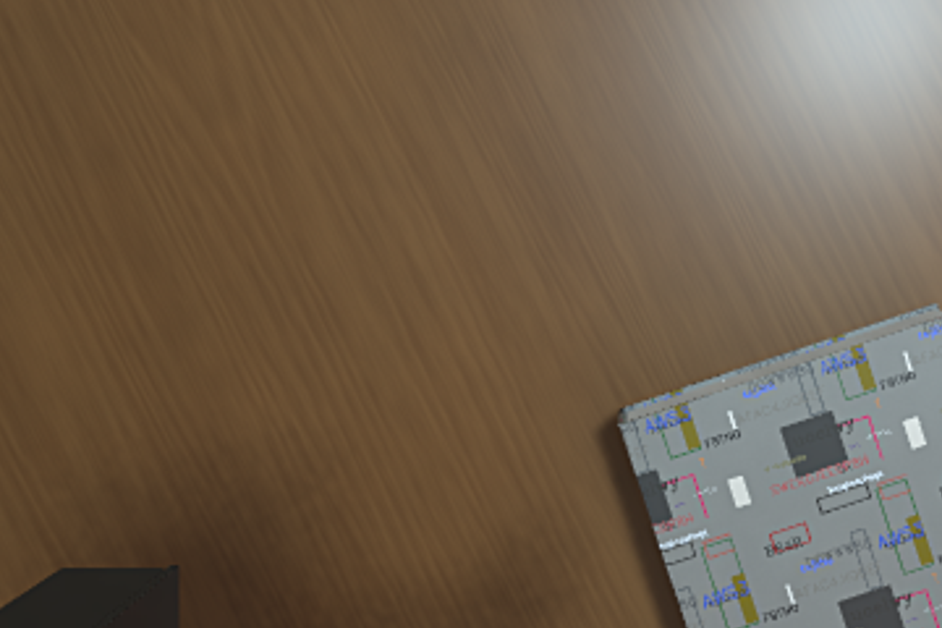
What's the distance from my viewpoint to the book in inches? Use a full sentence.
Judging by eye, the book is 14.4 in from the camera.

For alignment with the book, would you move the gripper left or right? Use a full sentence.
For alignment with the book, the direction of travel is right.

